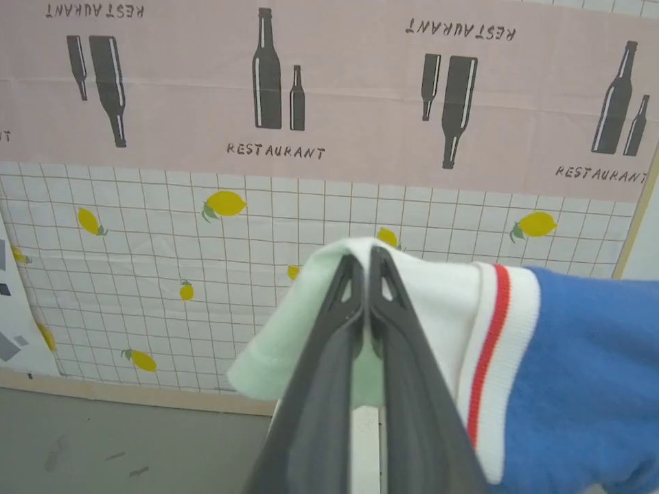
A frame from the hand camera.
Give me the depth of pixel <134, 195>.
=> Depth: 25.6 inches.
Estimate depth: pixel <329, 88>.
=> 21.5 inches.
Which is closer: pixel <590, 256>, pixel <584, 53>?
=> The nearer one is pixel <584, 53>.
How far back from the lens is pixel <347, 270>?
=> The camera is 3.7 inches from pixel <347, 270>.
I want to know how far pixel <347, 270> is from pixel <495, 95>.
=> Roughly 22.8 inches in a straight line.
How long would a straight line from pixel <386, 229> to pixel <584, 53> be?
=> Estimated: 17.4 inches.
